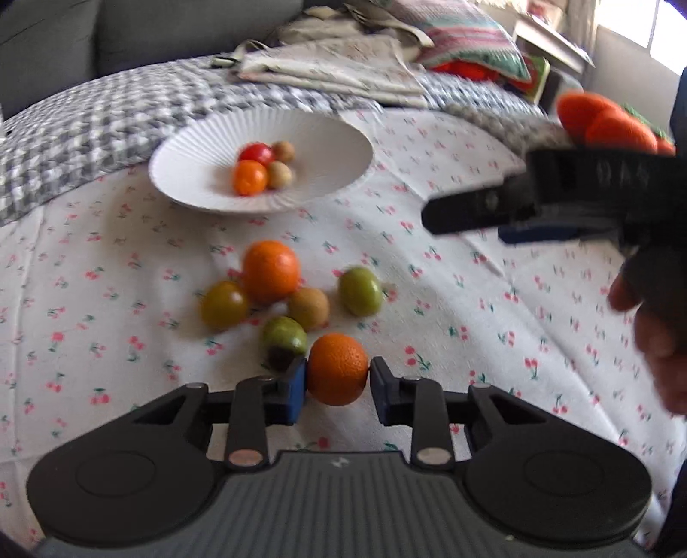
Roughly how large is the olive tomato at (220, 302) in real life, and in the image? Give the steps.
True size ≈ 2.8 cm
Endpoints: (211, 286), (234, 326)
Size in the image = √((234 - 211)² + (326 - 286)²) = 46 px
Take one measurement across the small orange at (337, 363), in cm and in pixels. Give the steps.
True size ≈ 3.4 cm
Endpoints: (332, 406), (342, 333)
Size in the image = √((342 - 332)² + (406 - 333)²) = 74 px
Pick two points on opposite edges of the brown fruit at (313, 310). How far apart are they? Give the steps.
True size ≈ 2.8 cm
Endpoints: (293, 293), (327, 322)
Size in the image = √((327 - 293)² + (322 - 293)²) = 45 px
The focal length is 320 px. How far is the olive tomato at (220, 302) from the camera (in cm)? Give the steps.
Depth = focal length × true size / size in the image = 320 × 2.8 / 46 = 19.5 cm
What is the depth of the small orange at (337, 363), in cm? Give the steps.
Depth = focal length × true size / size in the image = 320 × 3.4 / 74 = 14.7 cm
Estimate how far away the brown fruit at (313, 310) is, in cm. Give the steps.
Depth = focal length × true size / size in the image = 320 × 2.8 / 45 = 19.9 cm
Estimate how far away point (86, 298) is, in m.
0.193
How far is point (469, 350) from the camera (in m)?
0.201
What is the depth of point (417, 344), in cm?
20.2
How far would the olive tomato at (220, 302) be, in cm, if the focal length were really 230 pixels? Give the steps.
Depth = focal length × true size / size in the image = 230 × 2.8 / 46 = 14.0 cm
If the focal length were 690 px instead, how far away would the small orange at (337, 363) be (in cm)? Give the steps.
Depth = focal length × true size / size in the image = 690 × 3.4 / 74 = 31.7 cm
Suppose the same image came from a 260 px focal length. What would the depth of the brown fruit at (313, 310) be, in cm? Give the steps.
Depth = focal length × true size / size in the image = 260 × 2.8 / 45 = 16.2 cm
